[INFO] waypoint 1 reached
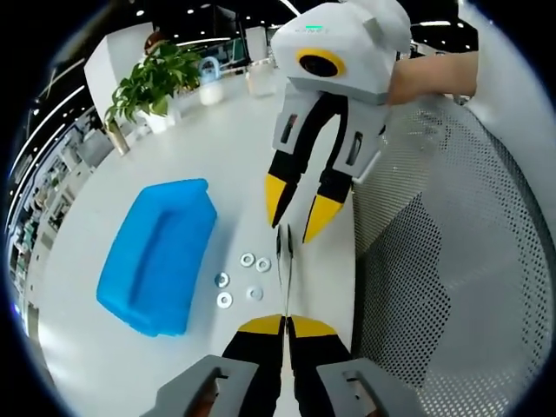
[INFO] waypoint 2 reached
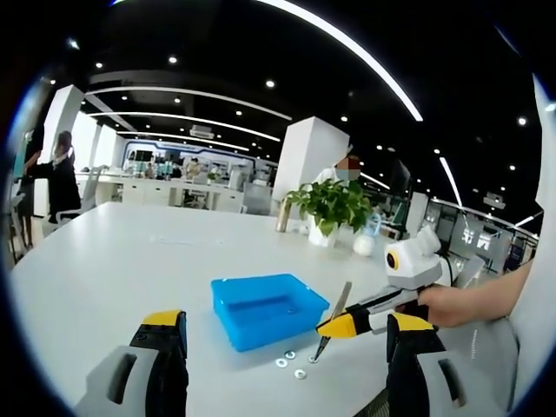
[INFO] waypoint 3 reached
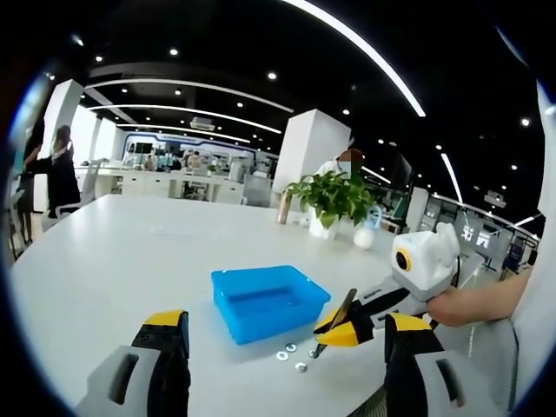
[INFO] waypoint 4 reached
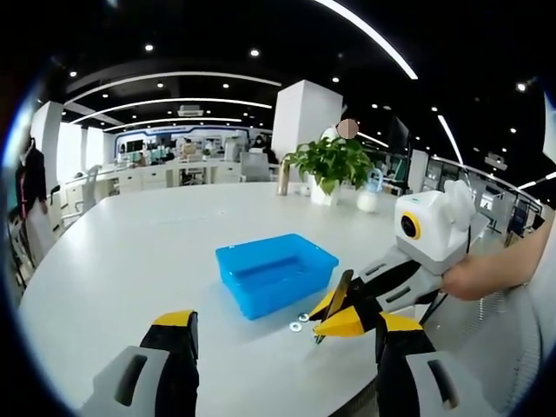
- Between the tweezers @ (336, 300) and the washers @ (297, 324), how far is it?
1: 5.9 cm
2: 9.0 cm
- 2
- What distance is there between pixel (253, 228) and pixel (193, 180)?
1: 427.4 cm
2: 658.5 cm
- 1
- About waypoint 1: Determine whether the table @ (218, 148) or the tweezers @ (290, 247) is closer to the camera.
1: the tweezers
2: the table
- 1
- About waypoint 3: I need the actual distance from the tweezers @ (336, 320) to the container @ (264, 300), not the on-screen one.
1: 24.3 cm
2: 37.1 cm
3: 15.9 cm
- 3
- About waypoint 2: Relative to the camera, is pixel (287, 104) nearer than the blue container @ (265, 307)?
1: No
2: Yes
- 1
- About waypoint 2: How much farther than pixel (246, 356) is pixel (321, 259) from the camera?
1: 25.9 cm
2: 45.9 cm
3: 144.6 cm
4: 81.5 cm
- 2
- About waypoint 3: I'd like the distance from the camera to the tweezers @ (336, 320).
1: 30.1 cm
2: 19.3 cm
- 2
